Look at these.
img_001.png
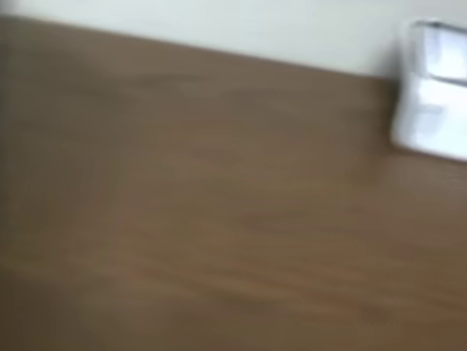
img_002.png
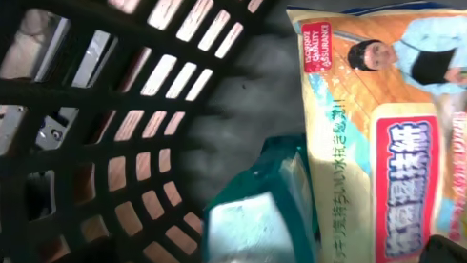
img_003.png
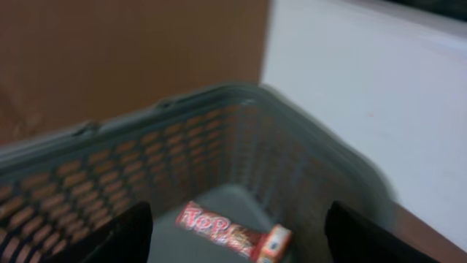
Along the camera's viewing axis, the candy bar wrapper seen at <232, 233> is 17.7 in out.
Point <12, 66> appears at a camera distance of 14.2 in.
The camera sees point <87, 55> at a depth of 16.4 in.
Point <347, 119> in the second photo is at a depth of 6.4 in.
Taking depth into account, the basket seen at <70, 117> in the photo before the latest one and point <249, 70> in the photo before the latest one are 4.9 in apart.
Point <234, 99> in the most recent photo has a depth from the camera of 15.8 in.
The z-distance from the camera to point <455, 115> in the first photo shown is 19.0 in.
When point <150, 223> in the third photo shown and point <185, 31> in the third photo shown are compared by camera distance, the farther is point <185, 31> in the third photo shown.
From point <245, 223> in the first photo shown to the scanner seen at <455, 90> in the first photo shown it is 8.9 in.
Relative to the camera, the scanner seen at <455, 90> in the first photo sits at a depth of 18.7 in.
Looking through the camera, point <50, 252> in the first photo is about 12.9 in away.
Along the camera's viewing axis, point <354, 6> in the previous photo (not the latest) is 7.9 in out.
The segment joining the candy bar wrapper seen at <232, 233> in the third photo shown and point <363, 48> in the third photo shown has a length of 18.3 in.
